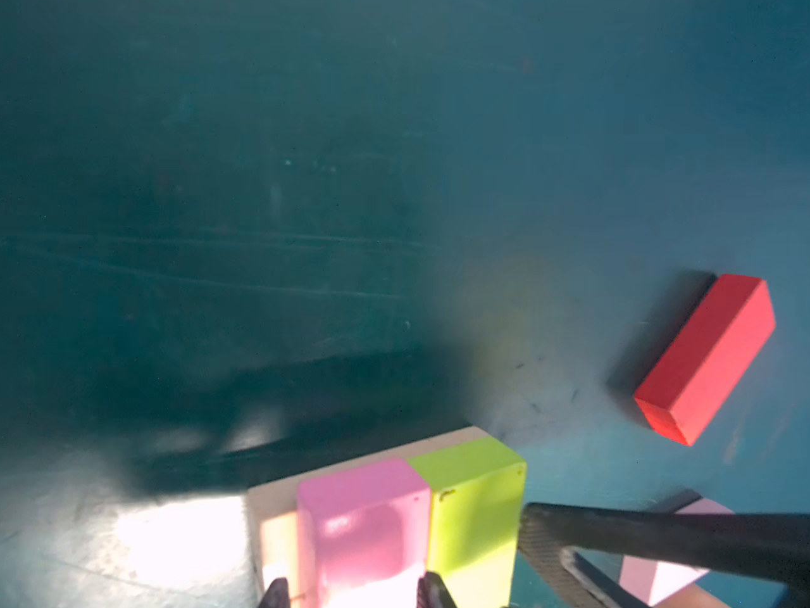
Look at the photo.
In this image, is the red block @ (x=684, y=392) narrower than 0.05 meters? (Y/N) Y
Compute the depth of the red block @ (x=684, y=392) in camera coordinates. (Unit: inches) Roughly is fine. about 6 inches
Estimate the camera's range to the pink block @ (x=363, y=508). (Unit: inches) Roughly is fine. about 4 inches
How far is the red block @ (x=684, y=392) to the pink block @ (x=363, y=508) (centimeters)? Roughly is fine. about 14 centimeters
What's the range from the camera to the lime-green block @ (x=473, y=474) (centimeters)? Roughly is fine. about 11 centimeters
